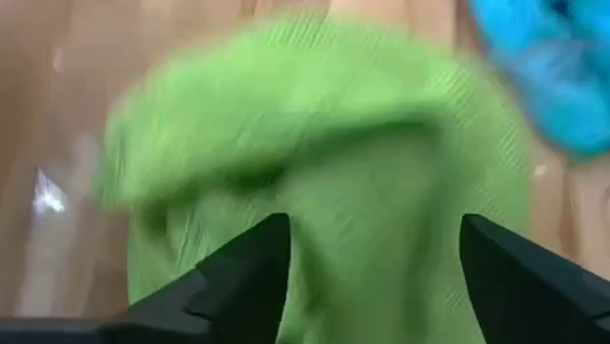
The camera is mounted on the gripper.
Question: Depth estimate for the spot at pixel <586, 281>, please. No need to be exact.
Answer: 3 in.

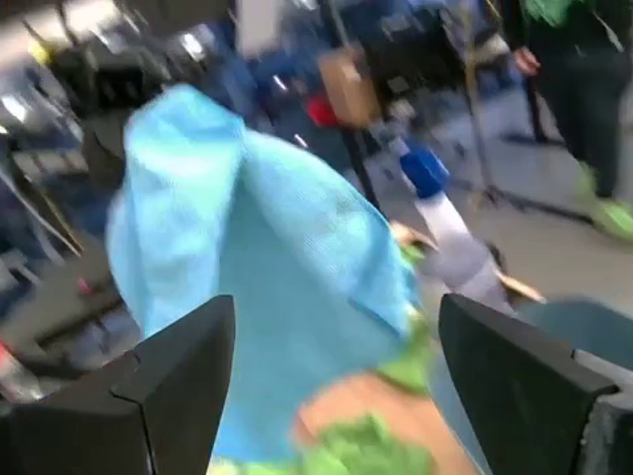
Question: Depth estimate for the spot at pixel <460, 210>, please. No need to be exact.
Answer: 111 in.

